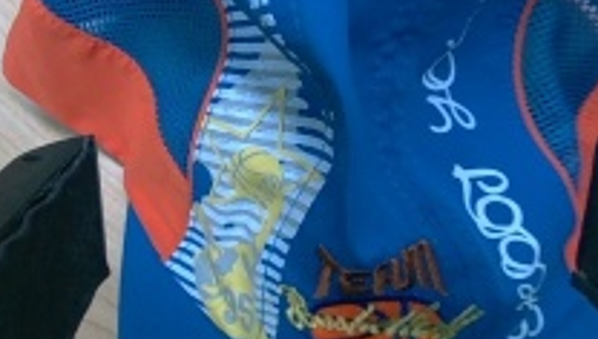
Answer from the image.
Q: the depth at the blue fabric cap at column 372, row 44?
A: 131 mm
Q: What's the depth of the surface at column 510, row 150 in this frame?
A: 151 mm
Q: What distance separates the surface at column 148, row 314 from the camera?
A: 179 mm
